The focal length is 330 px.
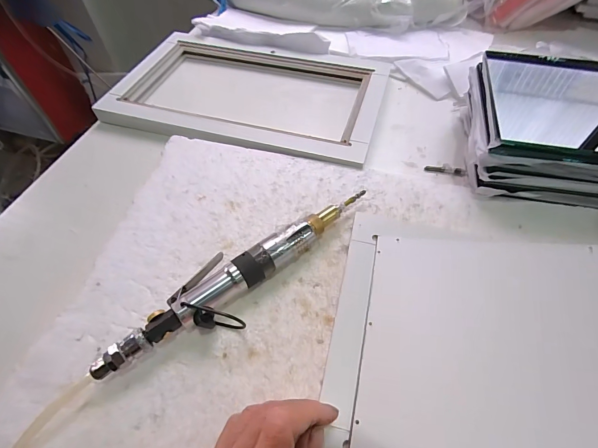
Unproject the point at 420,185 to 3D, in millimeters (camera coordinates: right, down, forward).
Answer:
(154, -49, 424)

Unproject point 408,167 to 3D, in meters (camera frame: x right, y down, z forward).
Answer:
(0.153, -0.079, 0.465)

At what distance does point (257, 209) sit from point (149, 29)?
128.6cm

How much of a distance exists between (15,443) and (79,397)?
50mm

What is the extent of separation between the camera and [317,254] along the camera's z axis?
365 millimetres

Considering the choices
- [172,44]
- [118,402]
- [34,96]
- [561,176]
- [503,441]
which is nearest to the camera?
[503,441]

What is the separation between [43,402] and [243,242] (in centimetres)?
22.3

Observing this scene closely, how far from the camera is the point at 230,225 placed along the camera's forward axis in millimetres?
390

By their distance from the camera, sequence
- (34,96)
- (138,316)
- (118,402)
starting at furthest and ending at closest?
1. (34,96)
2. (138,316)
3. (118,402)

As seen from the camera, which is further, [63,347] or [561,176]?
[561,176]

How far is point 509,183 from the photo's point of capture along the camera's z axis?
0.395 metres

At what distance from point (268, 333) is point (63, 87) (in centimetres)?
152.7

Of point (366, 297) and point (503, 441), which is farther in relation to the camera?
point (366, 297)

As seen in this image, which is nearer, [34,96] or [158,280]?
[158,280]

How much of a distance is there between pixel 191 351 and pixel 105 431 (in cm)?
8.6

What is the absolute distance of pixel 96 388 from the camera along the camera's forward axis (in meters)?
0.288

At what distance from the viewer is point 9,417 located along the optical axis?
0.283 m

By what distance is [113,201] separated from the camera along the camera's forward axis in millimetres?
473

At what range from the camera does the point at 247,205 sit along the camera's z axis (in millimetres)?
408

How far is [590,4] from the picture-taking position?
0.686m

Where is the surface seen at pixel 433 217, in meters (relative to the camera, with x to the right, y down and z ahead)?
(0.159, -0.008, 0.394)

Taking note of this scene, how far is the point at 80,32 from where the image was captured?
1103 millimetres

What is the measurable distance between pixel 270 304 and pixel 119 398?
5.94 inches
